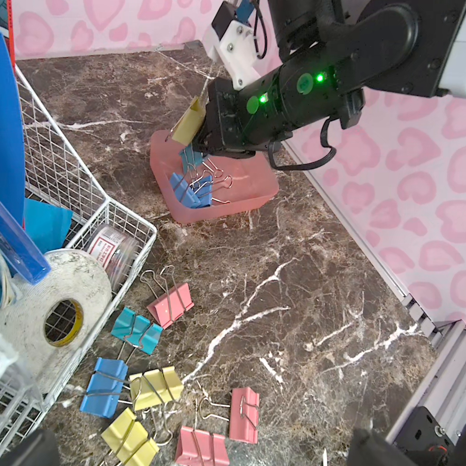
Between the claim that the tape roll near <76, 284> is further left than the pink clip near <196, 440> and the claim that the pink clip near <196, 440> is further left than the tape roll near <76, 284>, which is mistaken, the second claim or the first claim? the second claim
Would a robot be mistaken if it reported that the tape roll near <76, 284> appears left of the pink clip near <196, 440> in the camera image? no
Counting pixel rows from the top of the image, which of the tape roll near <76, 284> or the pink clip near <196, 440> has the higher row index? the pink clip
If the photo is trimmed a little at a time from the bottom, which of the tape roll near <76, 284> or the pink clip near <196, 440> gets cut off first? the pink clip
